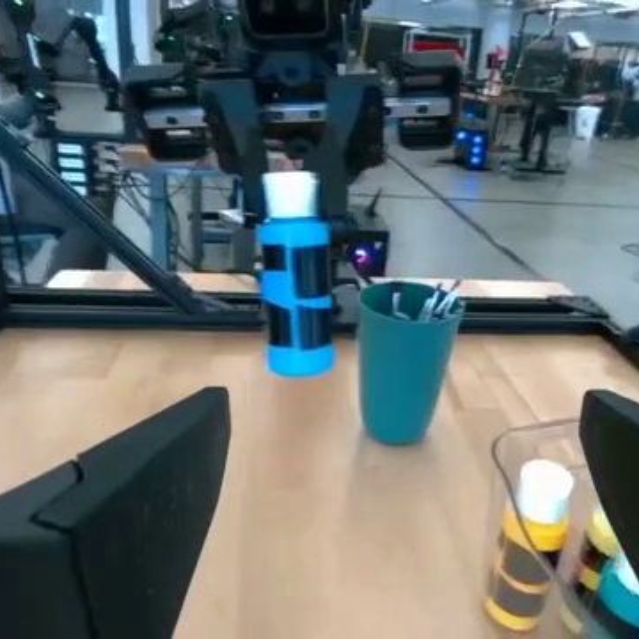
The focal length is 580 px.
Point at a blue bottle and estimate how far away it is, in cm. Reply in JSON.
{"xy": [295, 231], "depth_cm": 27.0}
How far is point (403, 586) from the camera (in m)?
0.36
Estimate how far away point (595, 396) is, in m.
0.10
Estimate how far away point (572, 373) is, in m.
0.63
